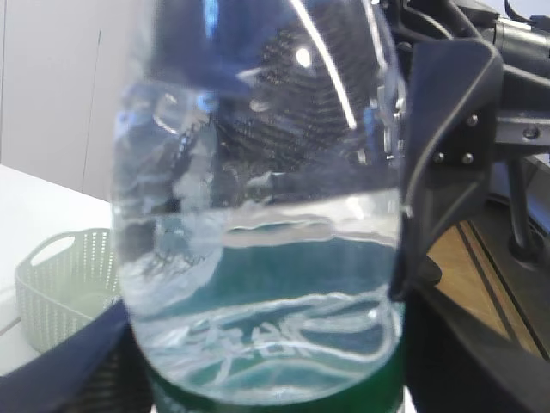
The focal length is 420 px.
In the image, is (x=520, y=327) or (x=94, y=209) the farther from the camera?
(x=520, y=327)

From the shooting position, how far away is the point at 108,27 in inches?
60.27

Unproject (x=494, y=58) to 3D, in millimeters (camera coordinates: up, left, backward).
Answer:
(43, -69, -134)

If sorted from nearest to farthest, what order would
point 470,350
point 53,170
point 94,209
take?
point 470,350 → point 94,209 → point 53,170

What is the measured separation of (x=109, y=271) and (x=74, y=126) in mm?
1109

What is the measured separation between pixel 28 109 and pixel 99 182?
0.546 m

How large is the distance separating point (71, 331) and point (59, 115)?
1.183m

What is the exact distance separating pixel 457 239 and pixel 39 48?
3.093 metres

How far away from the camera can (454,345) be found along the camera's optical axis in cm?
8.6

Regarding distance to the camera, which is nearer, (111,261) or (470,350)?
(470,350)

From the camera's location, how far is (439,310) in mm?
95

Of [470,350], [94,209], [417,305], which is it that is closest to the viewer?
[470,350]

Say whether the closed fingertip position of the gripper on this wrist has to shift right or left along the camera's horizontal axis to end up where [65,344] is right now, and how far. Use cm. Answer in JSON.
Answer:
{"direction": "left", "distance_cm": 4.3}

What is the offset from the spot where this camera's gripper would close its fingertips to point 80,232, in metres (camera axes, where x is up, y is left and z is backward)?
(-0.020, 0.262, -0.446)

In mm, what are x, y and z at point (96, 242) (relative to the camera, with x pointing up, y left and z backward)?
(-66, 245, -581)

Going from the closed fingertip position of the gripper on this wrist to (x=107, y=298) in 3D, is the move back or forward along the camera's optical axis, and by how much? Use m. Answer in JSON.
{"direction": "forward", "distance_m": 0.473}

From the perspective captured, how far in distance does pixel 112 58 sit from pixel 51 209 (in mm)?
991

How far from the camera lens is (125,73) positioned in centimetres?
172.3

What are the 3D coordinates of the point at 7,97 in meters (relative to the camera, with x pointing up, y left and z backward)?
(0.271, 0.758, -1.206)

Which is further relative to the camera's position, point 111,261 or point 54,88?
point 54,88

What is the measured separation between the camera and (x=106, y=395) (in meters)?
0.080

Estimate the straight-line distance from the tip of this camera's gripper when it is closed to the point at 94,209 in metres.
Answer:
0.794

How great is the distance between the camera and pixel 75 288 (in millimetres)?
571

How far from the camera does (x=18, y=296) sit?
47.0cm

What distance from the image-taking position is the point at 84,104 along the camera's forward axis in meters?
1.539

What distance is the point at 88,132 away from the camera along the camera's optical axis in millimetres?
1618

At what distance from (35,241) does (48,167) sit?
2.905 feet
